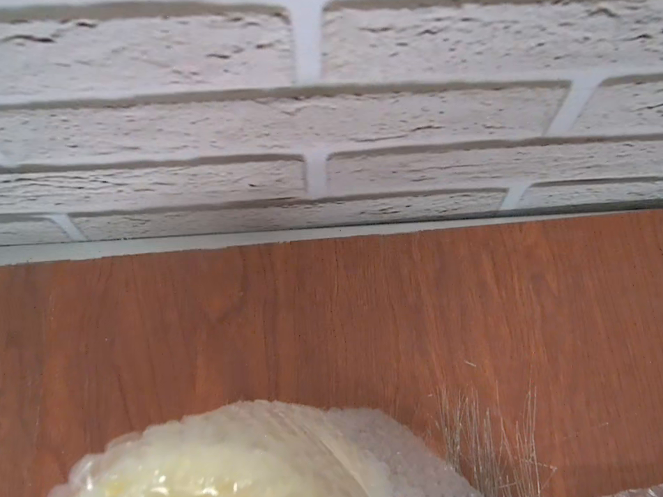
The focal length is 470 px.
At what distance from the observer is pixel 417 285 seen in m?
0.313

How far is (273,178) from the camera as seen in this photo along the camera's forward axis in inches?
11.68

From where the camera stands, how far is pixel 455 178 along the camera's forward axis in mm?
305

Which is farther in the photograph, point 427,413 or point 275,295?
point 275,295

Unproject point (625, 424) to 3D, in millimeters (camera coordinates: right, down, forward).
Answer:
(183, 102, 273)

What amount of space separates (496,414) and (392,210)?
0.476 ft

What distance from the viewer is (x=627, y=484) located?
0.851ft

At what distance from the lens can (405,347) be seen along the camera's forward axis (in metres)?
0.297

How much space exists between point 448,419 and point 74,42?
0.858 feet

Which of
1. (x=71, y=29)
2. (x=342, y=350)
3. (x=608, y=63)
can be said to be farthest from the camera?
(x=342, y=350)

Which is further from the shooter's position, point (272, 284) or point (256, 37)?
point (272, 284)

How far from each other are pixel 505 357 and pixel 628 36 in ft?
0.577

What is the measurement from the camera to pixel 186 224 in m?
0.336

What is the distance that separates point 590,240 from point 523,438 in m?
0.140

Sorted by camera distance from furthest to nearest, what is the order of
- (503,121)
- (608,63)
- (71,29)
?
(503,121), (608,63), (71,29)

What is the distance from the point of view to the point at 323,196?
0.316m

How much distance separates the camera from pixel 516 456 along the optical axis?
26.8 cm

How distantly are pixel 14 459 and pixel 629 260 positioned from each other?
41.1 cm

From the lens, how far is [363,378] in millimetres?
290

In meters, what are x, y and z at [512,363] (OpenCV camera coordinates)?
(0.117, 0.070, 0.290)

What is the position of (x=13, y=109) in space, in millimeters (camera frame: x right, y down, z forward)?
(-152, -61, 242)

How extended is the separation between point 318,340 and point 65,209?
181 mm

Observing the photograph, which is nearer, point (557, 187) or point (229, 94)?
point (229, 94)
